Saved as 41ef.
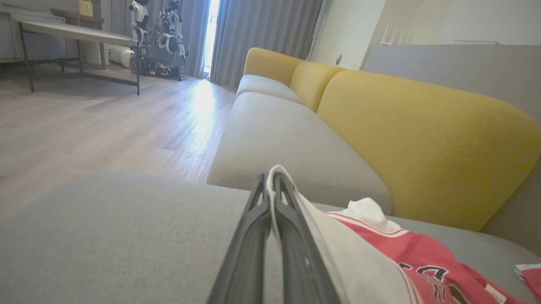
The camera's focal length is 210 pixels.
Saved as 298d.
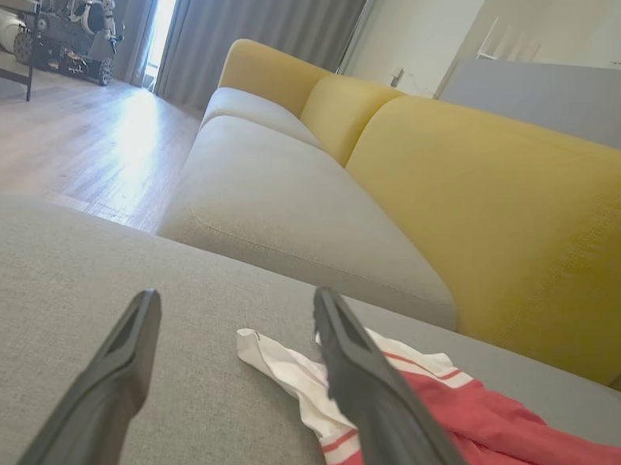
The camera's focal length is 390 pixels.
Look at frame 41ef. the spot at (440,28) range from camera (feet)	4.2
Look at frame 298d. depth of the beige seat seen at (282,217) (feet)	2.3
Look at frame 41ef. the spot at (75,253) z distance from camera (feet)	0.7
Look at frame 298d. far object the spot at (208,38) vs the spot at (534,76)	spot at (208,38)
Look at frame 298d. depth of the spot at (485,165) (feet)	3.1
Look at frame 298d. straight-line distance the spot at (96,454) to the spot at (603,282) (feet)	2.7
